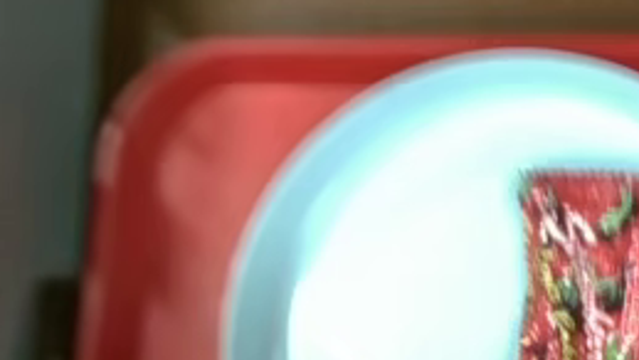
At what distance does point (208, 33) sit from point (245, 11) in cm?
1.7

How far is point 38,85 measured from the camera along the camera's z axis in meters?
0.301

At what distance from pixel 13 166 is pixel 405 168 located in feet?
0.435

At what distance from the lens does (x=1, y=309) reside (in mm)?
287

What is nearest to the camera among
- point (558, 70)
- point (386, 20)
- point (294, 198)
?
point (558, 70)

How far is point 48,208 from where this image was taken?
0.305 meters

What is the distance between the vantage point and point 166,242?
30.4 cm

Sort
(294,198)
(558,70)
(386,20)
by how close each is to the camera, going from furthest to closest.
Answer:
(386,20) → (294,198) → (558,70)

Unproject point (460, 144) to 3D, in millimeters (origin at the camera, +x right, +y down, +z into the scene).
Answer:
(47, -12, 260)

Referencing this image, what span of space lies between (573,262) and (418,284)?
0.172ft

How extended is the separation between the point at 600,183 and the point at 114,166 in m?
0.171

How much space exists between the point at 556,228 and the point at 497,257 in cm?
2.2

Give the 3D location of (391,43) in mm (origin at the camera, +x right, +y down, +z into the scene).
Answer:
(25, -45, 269)

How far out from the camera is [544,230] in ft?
0.806

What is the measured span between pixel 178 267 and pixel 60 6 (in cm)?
10.4

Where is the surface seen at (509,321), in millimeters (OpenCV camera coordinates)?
(61, 46, 251)

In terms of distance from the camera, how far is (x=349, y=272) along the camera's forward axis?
0.272 metres

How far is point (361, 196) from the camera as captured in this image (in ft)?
0.886

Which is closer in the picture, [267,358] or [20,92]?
[267,358]

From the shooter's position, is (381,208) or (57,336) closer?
(381,208)

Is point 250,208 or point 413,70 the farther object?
point 250,208

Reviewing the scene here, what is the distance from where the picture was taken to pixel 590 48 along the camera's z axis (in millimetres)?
247

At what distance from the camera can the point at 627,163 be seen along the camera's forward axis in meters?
0.235
